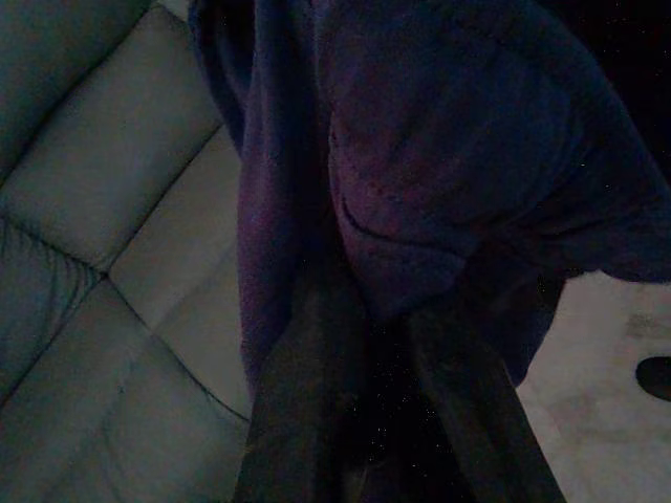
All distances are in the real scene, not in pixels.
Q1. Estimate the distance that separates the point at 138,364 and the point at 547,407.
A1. 61.0 cm

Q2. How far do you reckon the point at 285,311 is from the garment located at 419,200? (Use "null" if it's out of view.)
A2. 4.1 cm

